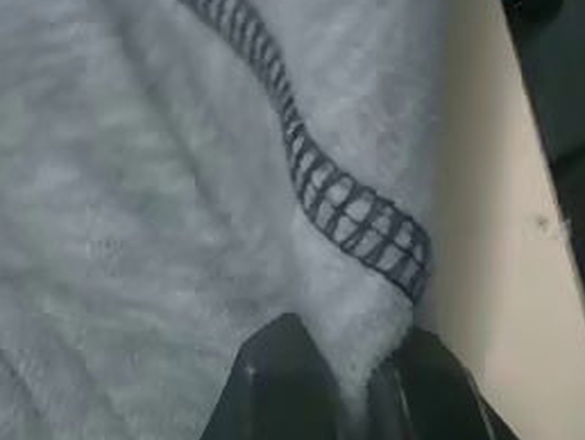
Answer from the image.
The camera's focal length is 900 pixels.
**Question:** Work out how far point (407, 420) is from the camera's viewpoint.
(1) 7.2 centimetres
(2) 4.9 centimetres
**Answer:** 1

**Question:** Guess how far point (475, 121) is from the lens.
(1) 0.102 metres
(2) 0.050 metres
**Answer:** 1

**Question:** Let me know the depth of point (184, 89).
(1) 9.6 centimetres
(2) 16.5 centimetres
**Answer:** 1

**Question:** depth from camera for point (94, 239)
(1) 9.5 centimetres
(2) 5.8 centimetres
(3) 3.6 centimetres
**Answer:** 1

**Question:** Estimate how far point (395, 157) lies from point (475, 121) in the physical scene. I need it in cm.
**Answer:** 2.2 centimetres.

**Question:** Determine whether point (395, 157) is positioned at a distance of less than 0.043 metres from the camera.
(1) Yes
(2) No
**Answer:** 2

